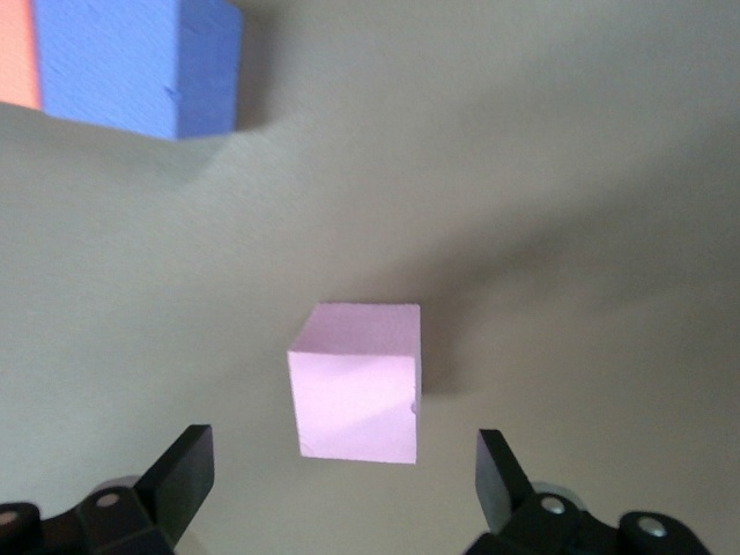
<question>how far till the fingertips are even with the light purple foam cube at column 355, row 353</question>
<answer>4.6 centimeters.</answer>
<question>Relative to the gripper, how far over to the left or right is the light purple foam cube at column 355, row 353?</question>
<answer>Right 0.2 centimeters.</answer>
<question>Still short of the light blue block at column 140, row 66 after the jaws advance 4.3 centimeters straight ahead? Write 1 for yes and 0 for no.</question>
<answer>0</answer>
